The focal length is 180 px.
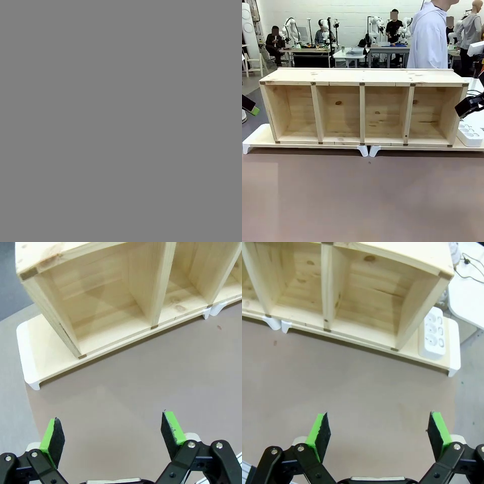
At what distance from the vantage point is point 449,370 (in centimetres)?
51.8

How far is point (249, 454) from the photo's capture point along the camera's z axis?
1.233ft

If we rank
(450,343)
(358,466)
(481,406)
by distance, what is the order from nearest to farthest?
(358,466)
(450,343)
(481,406)

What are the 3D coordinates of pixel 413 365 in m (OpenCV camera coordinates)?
(0.156, 0.007, 0.549)

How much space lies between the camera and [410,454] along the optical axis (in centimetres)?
44.5

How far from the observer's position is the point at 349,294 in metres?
0.534

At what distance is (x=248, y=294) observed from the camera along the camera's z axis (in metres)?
0.482

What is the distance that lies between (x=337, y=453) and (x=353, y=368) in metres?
0.238

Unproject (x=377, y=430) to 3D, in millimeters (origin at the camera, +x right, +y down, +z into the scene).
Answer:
(38, 178, 460)

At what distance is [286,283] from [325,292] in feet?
0.762

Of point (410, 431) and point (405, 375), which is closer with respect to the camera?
point (410, 431)

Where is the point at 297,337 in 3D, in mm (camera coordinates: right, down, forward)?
(-198, -78, 526)

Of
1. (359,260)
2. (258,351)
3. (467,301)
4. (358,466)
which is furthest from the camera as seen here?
(467,301)

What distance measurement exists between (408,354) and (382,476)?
1.122 feet

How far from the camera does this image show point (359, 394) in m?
0.490

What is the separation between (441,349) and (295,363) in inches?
16.32

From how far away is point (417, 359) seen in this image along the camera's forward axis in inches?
20.05

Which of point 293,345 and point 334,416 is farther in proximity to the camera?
point 293,345

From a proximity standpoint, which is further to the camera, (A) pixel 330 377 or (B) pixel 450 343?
(B) pixel 450 343

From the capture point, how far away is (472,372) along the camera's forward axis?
1.639 metres

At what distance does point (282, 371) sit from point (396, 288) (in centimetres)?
41.0

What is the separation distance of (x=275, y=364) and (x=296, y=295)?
21.1cm

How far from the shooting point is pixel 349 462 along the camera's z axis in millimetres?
416
